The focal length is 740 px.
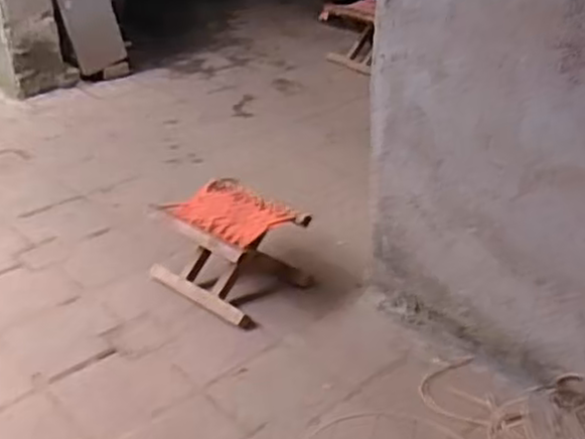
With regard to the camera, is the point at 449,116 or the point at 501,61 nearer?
the point at 501,61

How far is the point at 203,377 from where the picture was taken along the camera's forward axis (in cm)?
144.8

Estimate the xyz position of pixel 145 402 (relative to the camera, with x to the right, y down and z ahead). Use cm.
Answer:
(-26.8, 33.4, 137.6)

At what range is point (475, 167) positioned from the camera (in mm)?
1289

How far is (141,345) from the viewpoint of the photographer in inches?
59.60

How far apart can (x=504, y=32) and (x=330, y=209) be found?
0.742 m

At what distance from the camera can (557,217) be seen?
1199 millimetres

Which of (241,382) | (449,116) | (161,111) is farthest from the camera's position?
(161,111)

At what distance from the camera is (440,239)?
4.681 feet

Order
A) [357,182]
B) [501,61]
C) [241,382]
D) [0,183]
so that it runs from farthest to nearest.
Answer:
[0,183] > [357,182] > [241,382] > [501,61]

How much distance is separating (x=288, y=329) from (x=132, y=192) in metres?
0.684

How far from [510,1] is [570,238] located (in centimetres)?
39.0

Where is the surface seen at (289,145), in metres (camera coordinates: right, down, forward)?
(-0.009, -0.233, 2.344)

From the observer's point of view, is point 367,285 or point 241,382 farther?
point 367,285

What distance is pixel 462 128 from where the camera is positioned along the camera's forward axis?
1276mm

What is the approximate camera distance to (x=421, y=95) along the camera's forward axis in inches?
51.57

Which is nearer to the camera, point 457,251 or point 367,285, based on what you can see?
point 457,251

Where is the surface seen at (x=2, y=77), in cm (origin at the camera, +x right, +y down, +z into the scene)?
(-103.8, -51.1, 272.3)

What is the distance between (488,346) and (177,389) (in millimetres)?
607

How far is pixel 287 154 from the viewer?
7.372ft

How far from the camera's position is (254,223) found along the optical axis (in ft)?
5.144

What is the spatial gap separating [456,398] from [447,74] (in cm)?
59.4

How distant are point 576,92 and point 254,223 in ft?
2.372
